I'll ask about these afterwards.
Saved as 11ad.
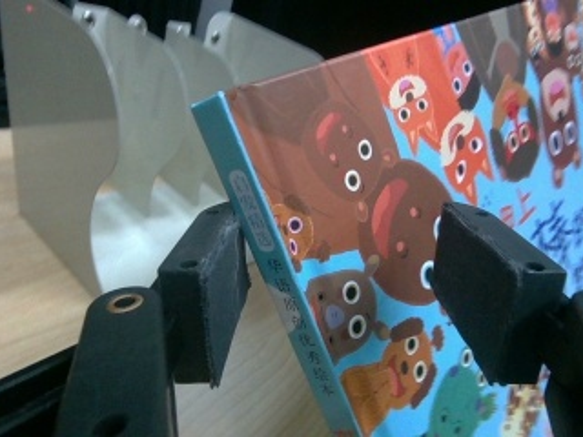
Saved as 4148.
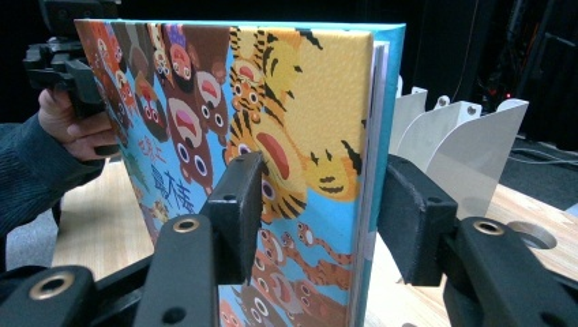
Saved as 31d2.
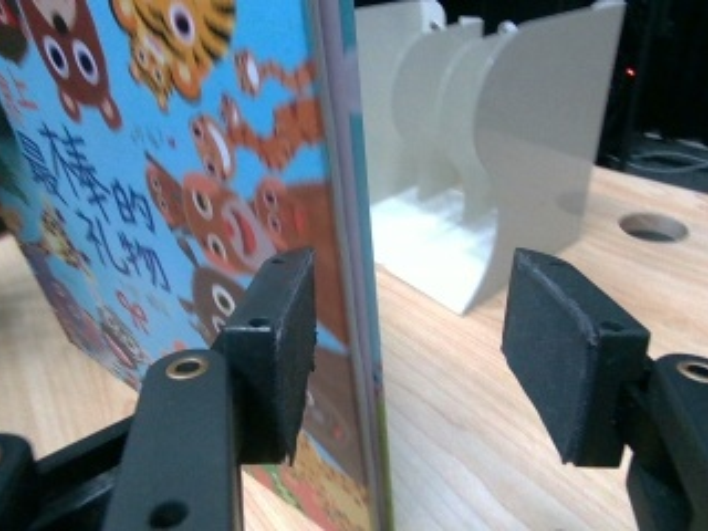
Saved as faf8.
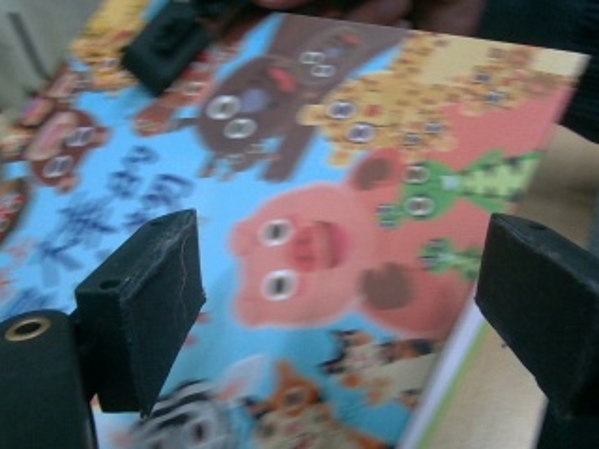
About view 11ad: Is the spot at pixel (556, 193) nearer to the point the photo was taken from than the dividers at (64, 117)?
Yes.
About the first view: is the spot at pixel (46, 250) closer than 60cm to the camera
Yes.
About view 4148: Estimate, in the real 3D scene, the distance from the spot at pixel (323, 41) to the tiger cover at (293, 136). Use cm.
That's roughly 2.8cm.
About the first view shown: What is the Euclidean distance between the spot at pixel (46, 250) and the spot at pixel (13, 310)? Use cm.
Approximately 5.7cm.
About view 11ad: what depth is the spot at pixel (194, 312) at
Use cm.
It's 7.4cm away.
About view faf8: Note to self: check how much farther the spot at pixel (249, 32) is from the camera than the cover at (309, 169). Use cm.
About 2.7cm further away.
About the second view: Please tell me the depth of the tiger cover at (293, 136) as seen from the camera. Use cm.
About 8.4cm from the camera.
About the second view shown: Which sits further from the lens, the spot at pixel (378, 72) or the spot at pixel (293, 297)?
The spot at pixel (293, 297) is the farther one.
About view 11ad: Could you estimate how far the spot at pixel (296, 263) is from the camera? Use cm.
Its depth is about 9.4cm.
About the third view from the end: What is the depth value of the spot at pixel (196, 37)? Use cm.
Around 9.8cm.
